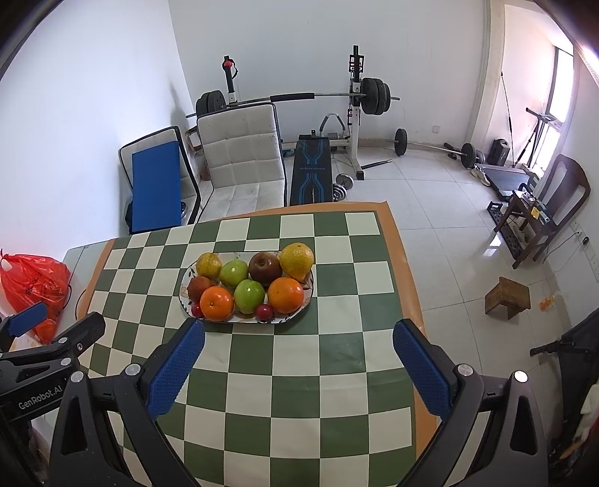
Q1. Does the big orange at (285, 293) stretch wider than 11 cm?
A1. no

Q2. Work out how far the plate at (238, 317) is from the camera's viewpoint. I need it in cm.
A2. 41.2 cm

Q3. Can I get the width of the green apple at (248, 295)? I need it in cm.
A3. 5.9 cm

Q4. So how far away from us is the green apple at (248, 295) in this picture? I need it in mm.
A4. 398 mm

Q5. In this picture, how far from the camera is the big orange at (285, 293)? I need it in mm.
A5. 389 mm

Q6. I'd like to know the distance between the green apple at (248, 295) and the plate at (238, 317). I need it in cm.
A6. 5.4 cm

